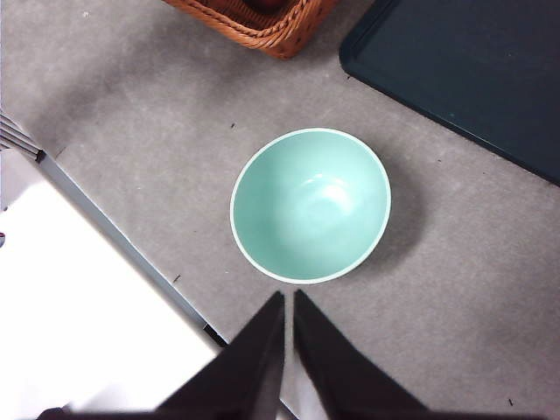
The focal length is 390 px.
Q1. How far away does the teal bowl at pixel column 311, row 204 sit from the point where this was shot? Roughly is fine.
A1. ~34 cm.

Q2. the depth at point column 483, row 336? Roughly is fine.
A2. ~28 cm.

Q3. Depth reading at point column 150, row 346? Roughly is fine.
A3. ~35 cm.

